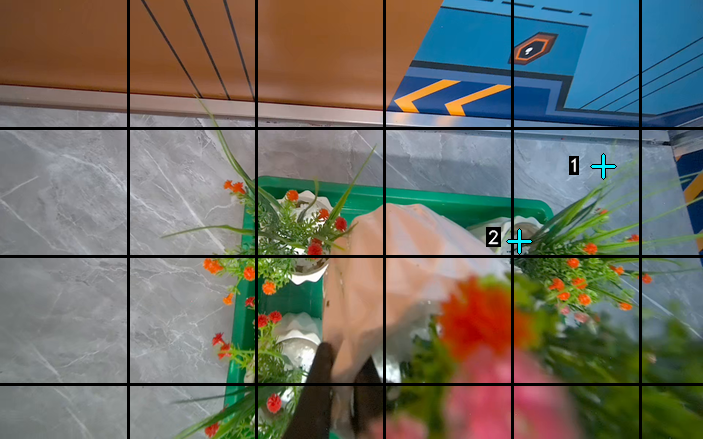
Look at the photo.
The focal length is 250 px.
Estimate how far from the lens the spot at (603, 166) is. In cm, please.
41.5 cm.
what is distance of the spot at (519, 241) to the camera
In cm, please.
29.5 cm.
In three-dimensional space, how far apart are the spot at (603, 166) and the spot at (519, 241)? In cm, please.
28.0 cm.
